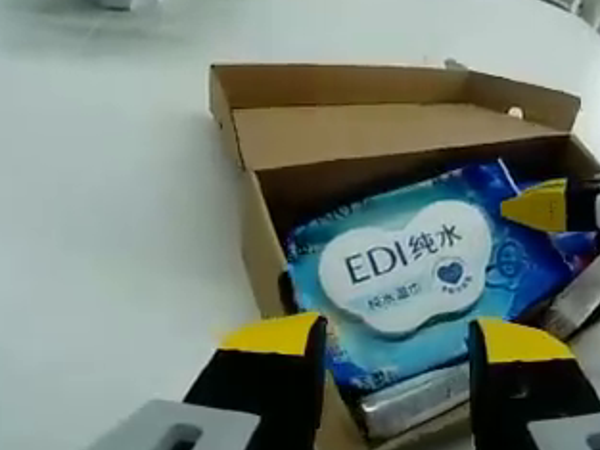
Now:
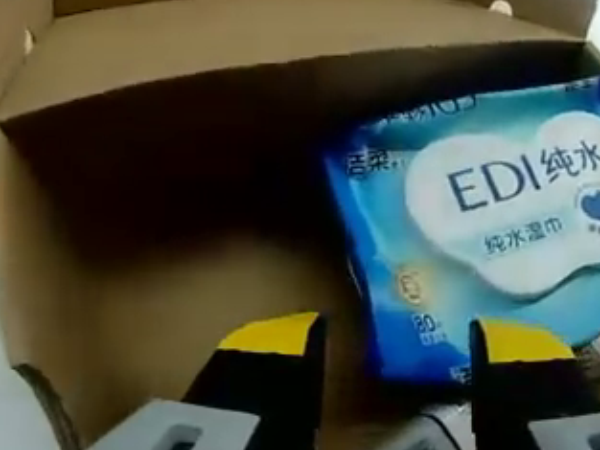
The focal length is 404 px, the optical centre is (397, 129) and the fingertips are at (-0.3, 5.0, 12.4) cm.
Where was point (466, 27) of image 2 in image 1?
[485, 130]
